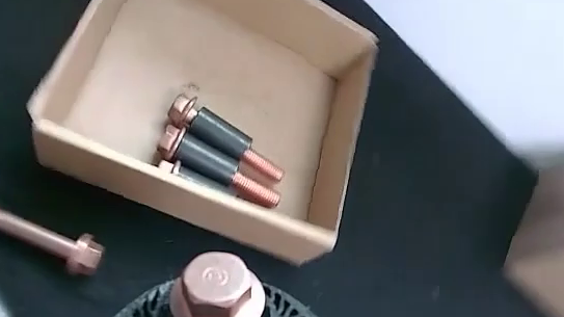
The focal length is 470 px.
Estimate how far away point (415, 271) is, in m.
0.31
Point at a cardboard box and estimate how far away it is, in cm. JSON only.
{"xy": [268, 57], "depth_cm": 32.0}
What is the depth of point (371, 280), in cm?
29.4
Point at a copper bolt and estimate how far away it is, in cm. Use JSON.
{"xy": [81, 253], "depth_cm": 22.1}
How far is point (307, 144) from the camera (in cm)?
30.8
